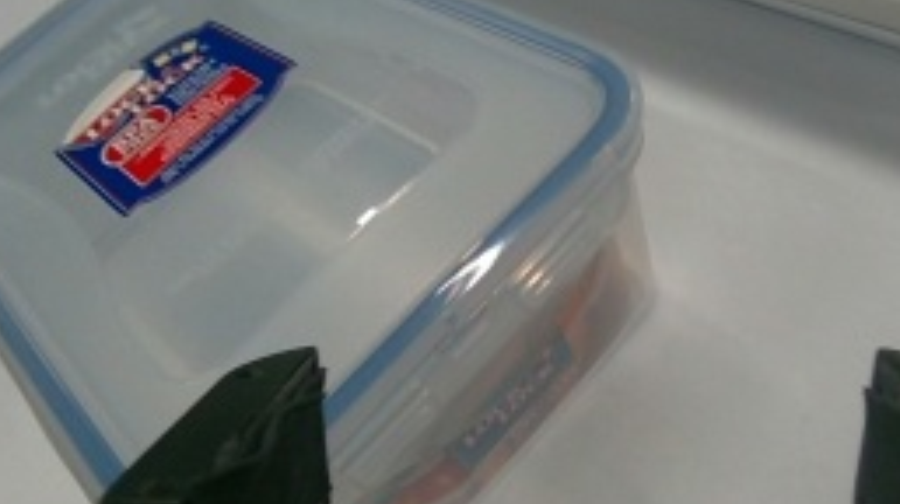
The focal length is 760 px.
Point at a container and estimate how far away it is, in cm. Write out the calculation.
Pixel: (295, 232)
Edge pixels: (63, 456), (477, 0)
Apparent size = √((477 − 63)² + (456 − 0)²) = 616 px
Actual size ≈ 12.4 cm
Distance from the camera = focal length × actual size / apparent size = 760 × 12.4 / 616 = 15.3 cm
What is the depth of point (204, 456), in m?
0.070
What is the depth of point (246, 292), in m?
0.141
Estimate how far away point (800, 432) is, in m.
0.173
